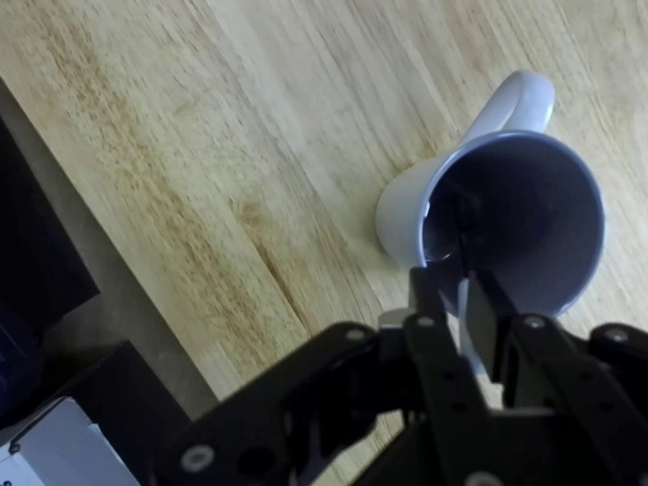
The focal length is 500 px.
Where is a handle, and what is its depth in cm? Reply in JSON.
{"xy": [517, 110], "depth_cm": 22.2}
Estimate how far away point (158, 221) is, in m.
0.302
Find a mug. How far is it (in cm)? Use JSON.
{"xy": [493, 206], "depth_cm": 29.7}
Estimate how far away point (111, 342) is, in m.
0.958
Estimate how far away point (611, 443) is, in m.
0.078
